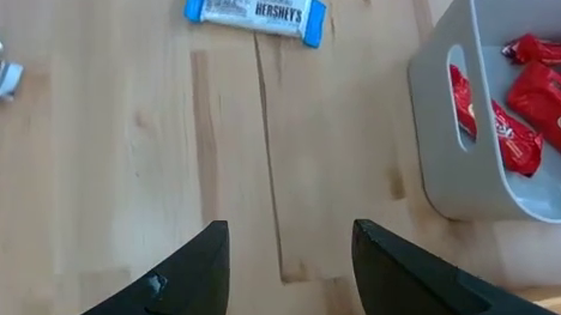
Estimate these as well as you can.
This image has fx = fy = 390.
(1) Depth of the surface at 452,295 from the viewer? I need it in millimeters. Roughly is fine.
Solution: 65 millimeters
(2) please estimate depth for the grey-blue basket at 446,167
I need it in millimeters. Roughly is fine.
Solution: 229 millimeters
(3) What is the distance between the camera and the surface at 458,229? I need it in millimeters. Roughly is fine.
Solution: 256 millimeters
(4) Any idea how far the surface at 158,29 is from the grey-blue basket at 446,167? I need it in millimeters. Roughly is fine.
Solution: 200 millimeters
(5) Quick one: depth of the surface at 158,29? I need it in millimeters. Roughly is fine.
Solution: 259 millimeters
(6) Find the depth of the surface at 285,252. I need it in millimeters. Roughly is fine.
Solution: 236 millimeters
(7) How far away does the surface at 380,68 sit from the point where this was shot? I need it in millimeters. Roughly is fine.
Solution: 276 millimeters
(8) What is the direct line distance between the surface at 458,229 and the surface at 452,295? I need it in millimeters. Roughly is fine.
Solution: 211 millimeters
